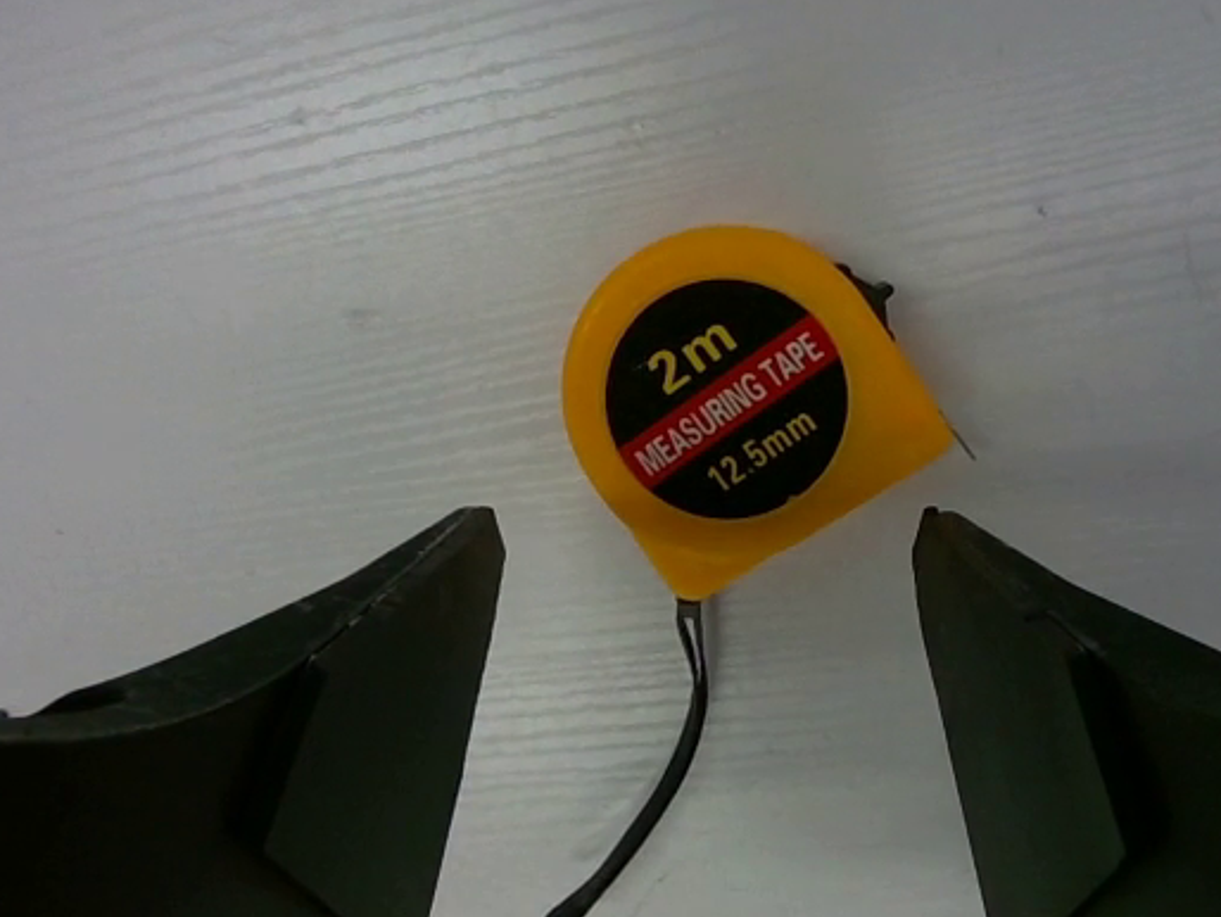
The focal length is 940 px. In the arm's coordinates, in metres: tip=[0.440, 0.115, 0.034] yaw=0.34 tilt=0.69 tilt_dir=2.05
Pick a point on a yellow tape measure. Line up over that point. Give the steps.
Yellow tape measure: at (747, 386)
Going straight down, the gripper lands at: (708, 515)
Gap right in the picture ≈ 0.007 m
Gap up in the picture ≈ 0.022 m
Picture right, in the arm's axes = (cos(yaw), sin(yaw)) = (cos(0.34), sin(0.34)) = (0.943, 0.333)
Picture up, in the arm's axes = (-sin(yaw), cos(yaw)) = (-0.333, 0.943)
Move = gap right × picture right + gap up × picture up = 0.007 × (0.943, 0.333) + 0.022 × (-0.333, 0.943) = (-0.001, 0.023) m
Target = tip + move = (0.440, 0.115) + (-0.001, 0.023) = (0.439, 0.138) m
Length of the move = √((-0.001)² + 0.023²) = 0.023 m
Lined up before the move (within 0.02 m)? 0.023 ≥ 0.02, so no
